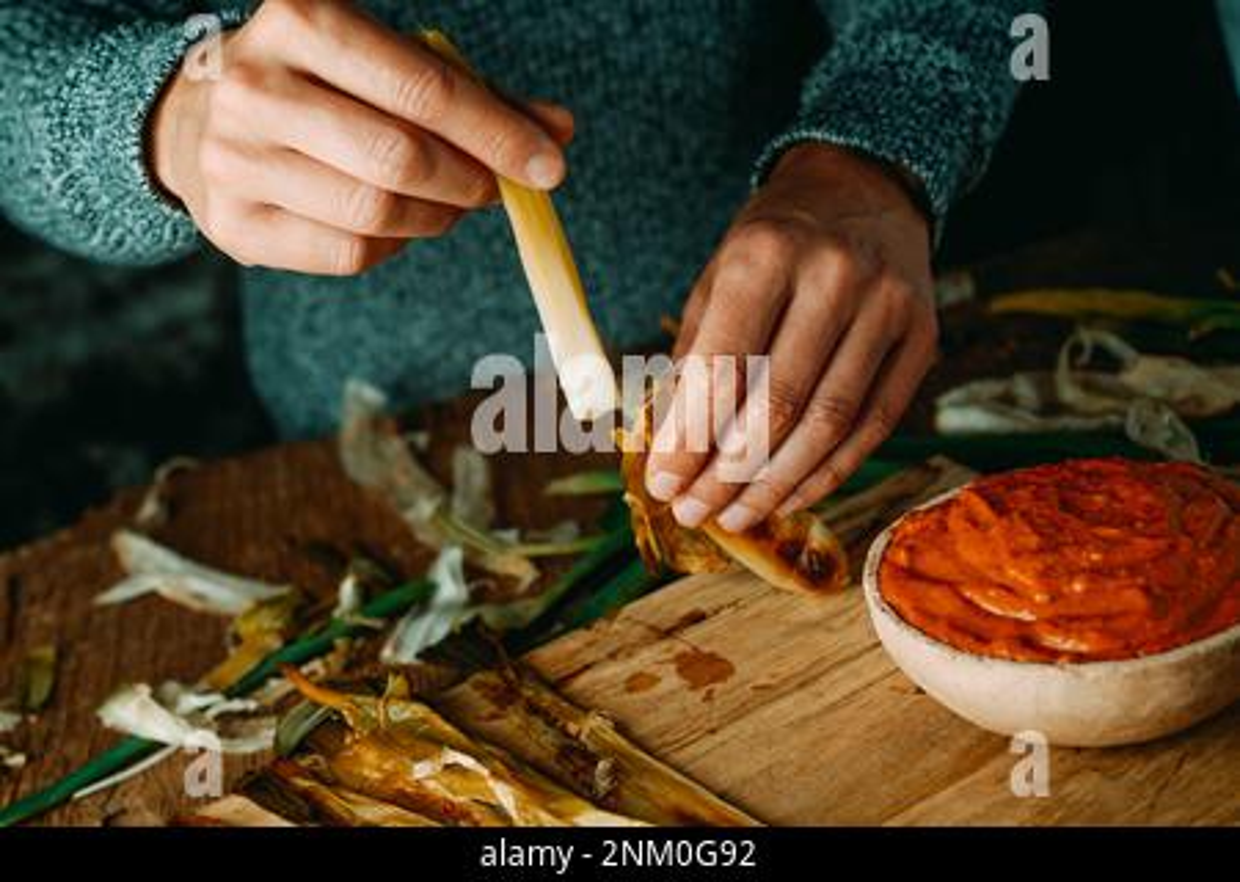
Query: Looking at this picture, how long is the grilled spring onion at (x=552, y=282)?
Result: 0.165 m
Query: What's the grasp width for the grilled spring onion at (x=552, y=282)?
Result: 0.021 m
